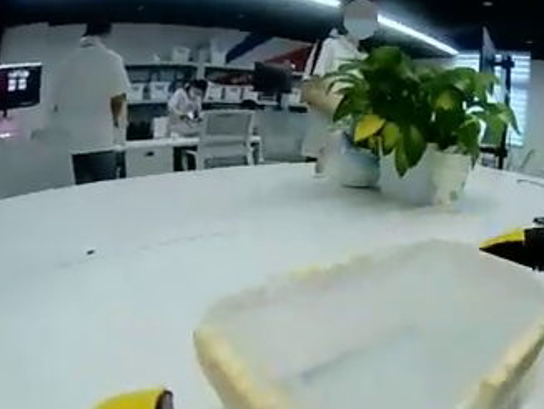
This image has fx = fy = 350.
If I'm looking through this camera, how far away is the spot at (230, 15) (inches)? It's roughly 200.5 inches from the lens.
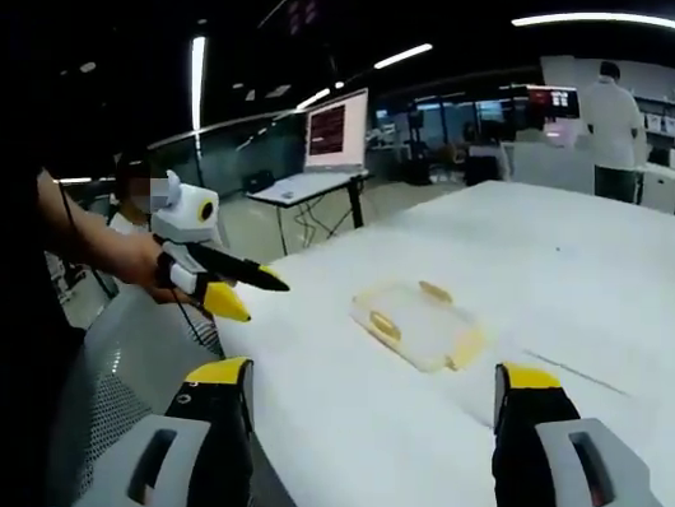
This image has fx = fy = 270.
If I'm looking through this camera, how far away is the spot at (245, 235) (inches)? It's roughly 146.8 inches from the lens.
